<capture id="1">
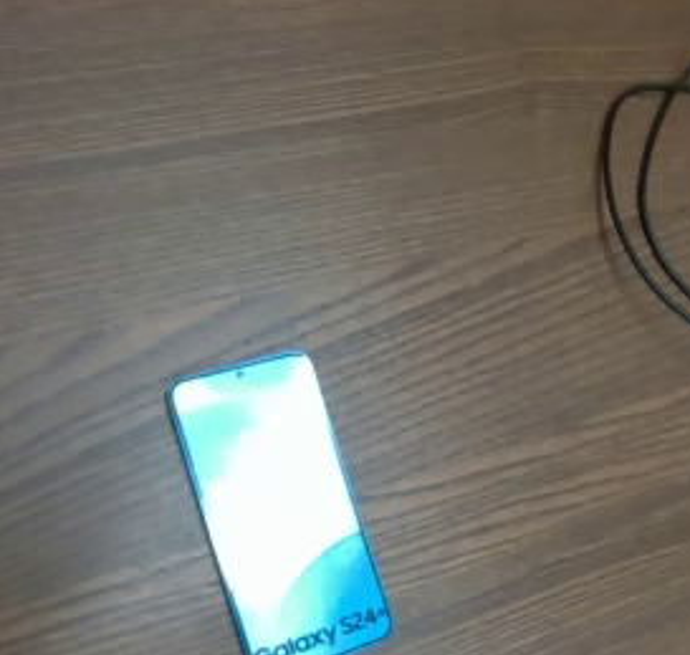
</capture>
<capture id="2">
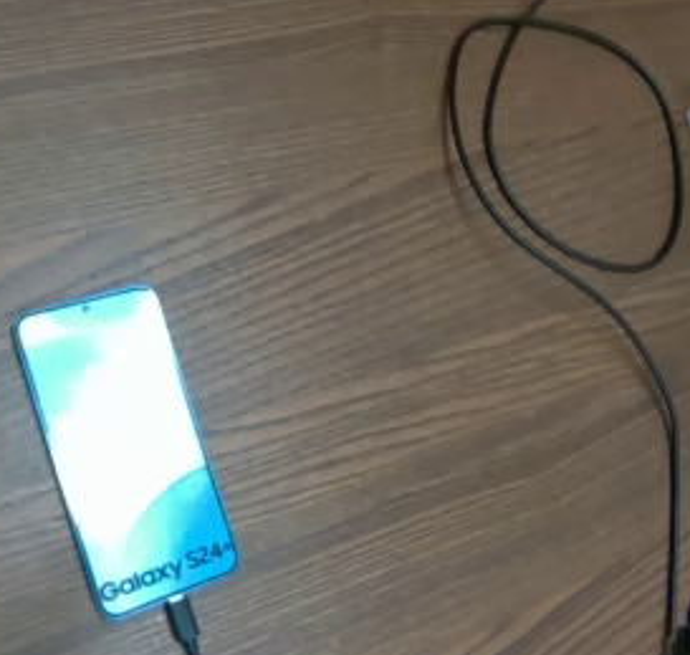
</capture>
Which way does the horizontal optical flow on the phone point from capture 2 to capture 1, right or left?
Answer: right
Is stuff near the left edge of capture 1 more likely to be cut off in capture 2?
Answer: yes
